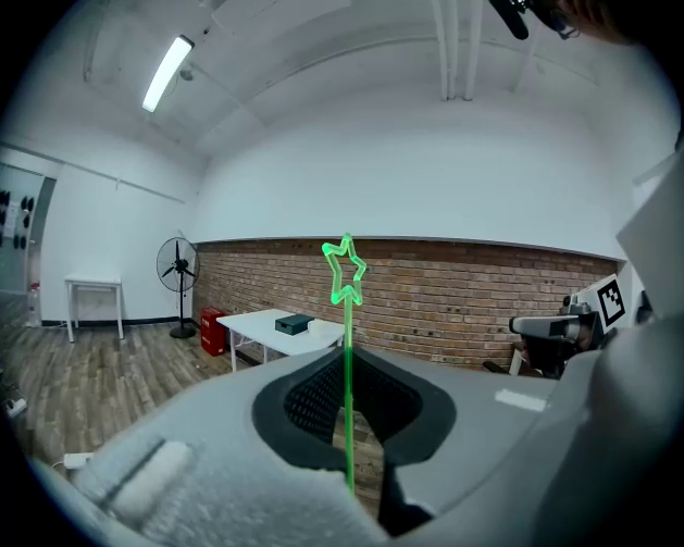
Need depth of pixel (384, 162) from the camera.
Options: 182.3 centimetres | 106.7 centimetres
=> 106.7 centimetres
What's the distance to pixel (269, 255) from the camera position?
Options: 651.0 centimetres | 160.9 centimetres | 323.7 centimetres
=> 160.9 centimetres
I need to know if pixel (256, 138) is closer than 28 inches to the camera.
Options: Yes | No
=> No
